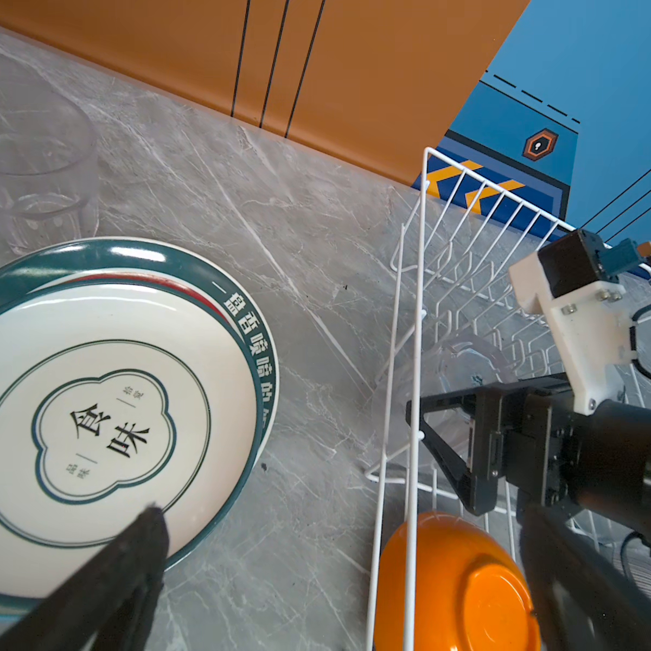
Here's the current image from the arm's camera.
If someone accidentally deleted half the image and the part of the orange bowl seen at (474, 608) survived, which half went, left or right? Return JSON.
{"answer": "left"}
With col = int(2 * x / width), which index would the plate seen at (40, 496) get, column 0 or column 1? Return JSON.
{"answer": "column 0"}
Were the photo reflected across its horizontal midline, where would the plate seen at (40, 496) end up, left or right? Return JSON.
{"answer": "left"}
